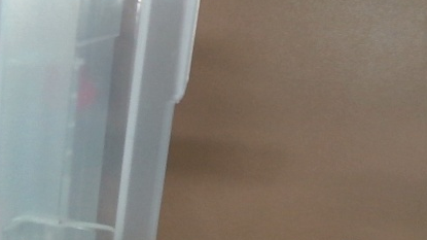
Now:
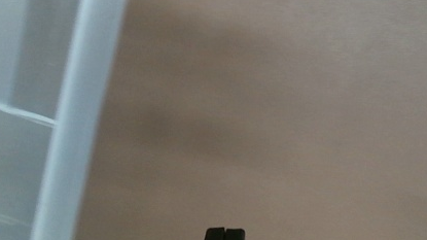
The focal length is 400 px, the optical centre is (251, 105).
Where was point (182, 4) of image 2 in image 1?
[423, 94]
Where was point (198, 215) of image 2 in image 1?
out of view
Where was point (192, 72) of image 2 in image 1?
out of view
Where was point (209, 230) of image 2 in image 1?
on the gripper
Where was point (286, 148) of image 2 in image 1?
out of view
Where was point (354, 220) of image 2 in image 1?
out of view
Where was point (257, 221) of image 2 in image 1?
out of view
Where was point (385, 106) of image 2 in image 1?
out of view
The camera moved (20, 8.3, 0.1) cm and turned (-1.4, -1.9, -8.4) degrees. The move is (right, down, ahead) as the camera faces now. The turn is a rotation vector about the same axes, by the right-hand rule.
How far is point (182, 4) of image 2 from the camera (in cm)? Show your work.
Same point in image 1: (423, 94)
Lens distortion: small
With the camera's turn undone = (423, 94) rotated by (1.4, 1.9, 8.4) degrees = (439, 111)
Shift in x = 439 - 182 = 257 px
Pixels from centre = 439 - 251 = 188 px
Depth = (focal length * move right - pixels from centre * move ahead) / shift = (400 * 20 - 188 * 0.1) / 257 = (8000 - 18.8) / 257 = 7981.2 / 257 = 31.1 cm
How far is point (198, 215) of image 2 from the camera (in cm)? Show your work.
Same point in image 1: out of view, so can't triangulate
Estimated depth: about 33.9 cm
